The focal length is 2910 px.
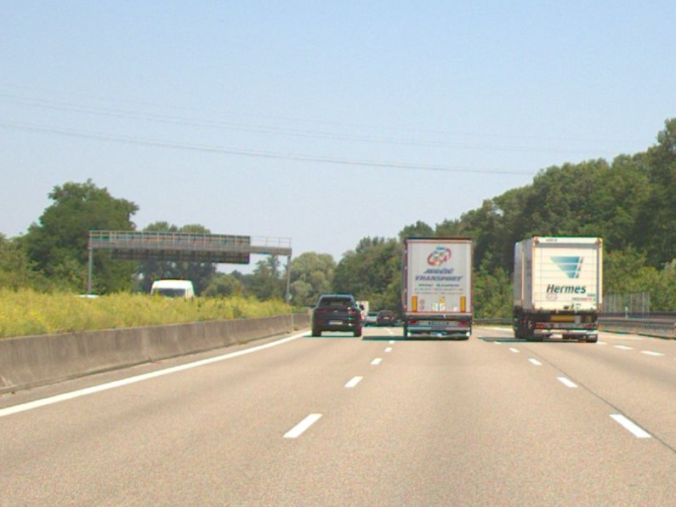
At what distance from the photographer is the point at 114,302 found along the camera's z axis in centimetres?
6211

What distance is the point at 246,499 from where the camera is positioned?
2097cm

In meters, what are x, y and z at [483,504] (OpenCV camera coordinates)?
(1.03, 1.77, 20.59)

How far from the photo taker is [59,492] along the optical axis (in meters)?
21.9

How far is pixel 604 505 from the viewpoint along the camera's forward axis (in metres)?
20.6

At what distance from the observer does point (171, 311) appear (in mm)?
69388

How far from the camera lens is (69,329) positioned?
5166cm

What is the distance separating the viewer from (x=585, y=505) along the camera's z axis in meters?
20.7

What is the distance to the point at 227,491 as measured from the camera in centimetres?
2200

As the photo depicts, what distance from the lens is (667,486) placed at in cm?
2253
